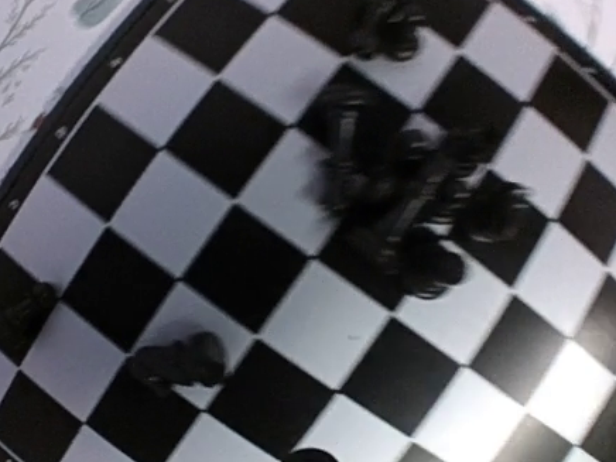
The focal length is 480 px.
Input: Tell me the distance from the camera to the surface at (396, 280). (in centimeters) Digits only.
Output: 15.8
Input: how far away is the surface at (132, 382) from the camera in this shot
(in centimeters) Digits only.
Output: 15.0
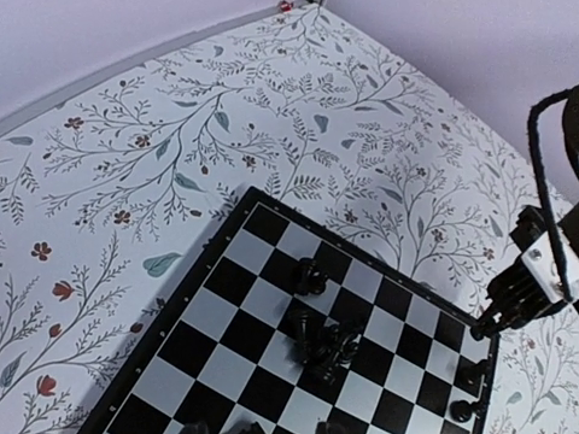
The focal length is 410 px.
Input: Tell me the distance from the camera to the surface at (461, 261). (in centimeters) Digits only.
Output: 42.0
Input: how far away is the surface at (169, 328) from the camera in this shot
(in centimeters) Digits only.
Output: 27.0
